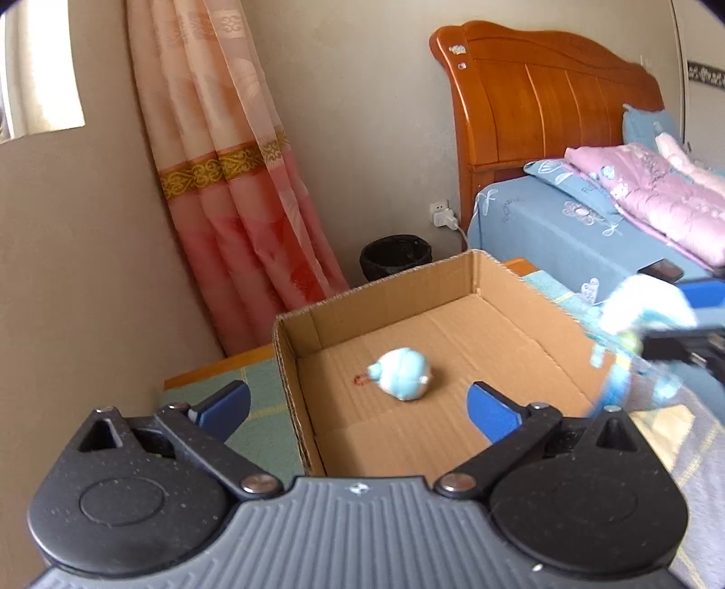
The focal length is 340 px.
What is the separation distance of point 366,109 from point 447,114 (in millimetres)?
327

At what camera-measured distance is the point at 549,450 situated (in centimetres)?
7.9

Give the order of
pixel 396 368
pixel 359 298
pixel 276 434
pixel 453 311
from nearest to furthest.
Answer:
pixel 396 368 → pixel 276 434 → pixel 359 298 → pixel 453 311

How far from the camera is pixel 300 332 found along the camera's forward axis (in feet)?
1.19

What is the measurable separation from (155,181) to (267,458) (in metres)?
0.62

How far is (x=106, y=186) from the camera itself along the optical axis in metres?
0.37

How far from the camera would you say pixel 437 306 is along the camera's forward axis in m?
0.41

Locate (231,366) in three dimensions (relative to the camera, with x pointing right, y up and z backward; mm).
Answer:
(-160, -78, -400)

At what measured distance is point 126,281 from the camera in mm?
391

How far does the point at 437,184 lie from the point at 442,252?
29.6 cm

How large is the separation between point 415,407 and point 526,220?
0.81 meters

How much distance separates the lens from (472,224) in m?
1.15

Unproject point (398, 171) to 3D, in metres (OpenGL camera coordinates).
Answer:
(0.150, 0.492, -1.177)

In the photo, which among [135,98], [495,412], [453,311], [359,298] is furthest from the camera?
[135,98]

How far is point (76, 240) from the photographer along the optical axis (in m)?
0.28

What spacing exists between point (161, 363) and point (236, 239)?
1.176 ft

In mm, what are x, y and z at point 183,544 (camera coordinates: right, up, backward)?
(-29, -40, -40)

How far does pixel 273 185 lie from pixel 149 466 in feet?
2.41

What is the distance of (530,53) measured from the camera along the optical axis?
935 millimetres

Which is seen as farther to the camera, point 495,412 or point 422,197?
point 422,197

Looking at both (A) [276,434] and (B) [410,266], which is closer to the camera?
(A) [276,434]

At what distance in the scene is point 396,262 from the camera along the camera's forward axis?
1274mm
